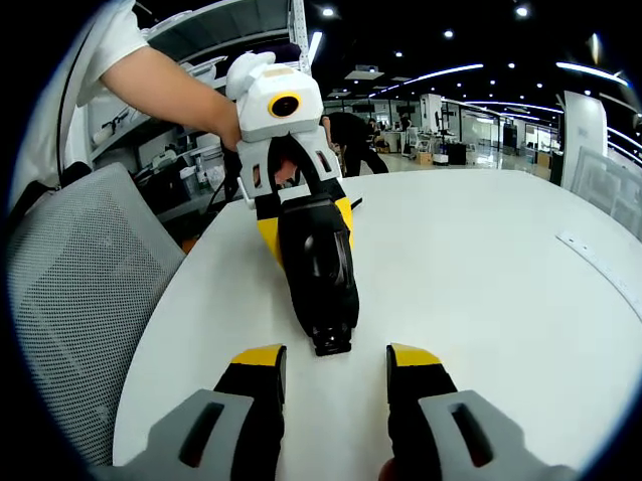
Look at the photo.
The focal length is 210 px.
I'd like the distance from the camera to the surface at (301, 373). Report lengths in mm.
About 118 mm.
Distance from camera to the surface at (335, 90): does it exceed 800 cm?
No.
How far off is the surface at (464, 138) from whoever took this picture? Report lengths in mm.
About 4215 mm.
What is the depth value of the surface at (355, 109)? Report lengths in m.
About 4.965 m.
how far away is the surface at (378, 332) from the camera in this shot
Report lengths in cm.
About 13.8 cm.
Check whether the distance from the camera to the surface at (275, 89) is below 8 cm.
No.
